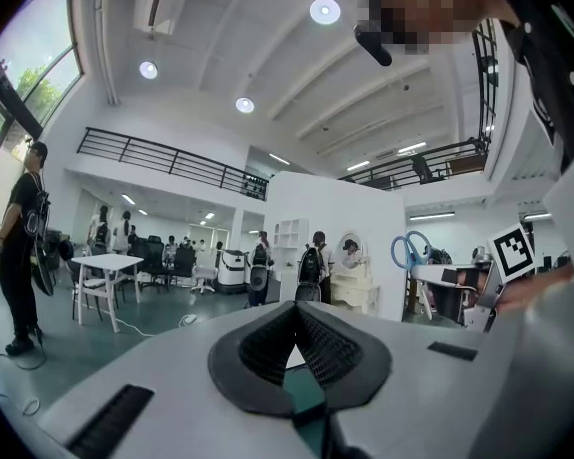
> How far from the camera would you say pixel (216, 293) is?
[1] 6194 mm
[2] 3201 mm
2
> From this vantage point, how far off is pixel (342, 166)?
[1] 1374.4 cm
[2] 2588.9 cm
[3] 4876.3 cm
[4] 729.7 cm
4
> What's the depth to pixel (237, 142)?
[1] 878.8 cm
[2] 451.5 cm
2
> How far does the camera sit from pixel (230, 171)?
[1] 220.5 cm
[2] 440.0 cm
2
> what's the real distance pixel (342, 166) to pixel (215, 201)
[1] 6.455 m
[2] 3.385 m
1
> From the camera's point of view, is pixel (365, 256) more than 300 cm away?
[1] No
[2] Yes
1
